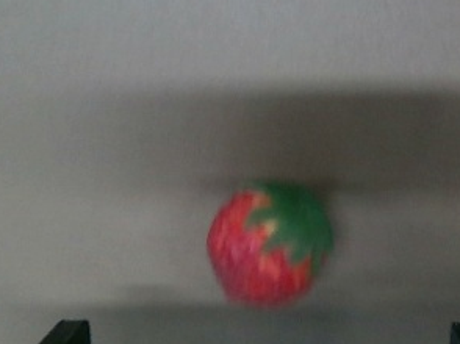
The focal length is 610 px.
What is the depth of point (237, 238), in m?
0.150
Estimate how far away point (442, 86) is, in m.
0.165
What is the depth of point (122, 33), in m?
0.165
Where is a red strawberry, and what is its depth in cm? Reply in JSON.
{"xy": [271, 233], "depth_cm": 15.0}
